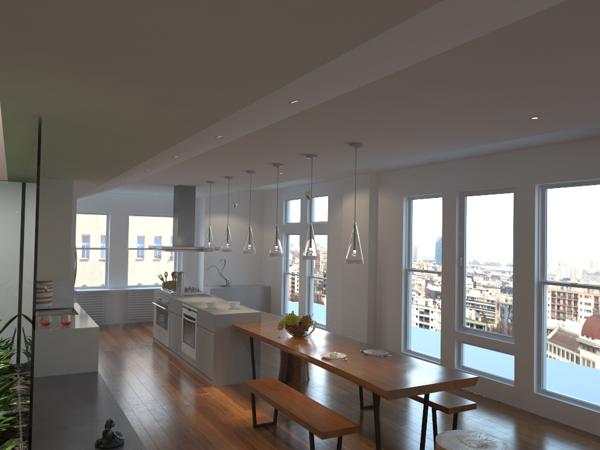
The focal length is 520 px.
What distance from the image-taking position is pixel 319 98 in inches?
105

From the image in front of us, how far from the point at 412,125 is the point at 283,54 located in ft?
7.36

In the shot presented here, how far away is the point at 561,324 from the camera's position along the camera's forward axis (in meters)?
5.13

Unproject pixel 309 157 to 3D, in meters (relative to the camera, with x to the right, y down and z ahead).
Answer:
(0.09, -0.63, 4.91)

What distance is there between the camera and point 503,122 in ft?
11.2

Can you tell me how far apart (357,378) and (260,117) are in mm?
2138

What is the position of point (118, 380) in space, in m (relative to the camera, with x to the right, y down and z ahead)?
(-2.17, 1.85, 6.18)

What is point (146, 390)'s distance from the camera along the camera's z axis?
19.1 ft

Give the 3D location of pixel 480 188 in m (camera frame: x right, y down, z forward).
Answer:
(2.07, -0.42, 5.96)

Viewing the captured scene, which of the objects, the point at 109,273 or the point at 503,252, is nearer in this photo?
the point at 503,252

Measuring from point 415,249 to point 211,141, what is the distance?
4.17 m

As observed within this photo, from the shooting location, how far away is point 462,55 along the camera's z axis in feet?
7.26

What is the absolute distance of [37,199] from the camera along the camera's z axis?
2.34 metres

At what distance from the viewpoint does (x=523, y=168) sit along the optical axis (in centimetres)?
547

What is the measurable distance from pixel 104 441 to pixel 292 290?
22.4 feet

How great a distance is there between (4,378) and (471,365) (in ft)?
15.8

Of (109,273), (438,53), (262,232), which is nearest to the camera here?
(438,53)

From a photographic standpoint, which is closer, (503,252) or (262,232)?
(503,252)

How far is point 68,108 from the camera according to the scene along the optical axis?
219cm

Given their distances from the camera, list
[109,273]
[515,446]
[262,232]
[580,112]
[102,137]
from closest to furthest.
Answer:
1. [102,137]
2. [580,112]
3. [515,446]
4. [109,273]
5. [262,232]

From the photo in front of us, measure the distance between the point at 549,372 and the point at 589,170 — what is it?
203 cm

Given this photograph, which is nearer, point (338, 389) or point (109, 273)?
point (338, 389)

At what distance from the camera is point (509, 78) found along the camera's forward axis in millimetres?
2510
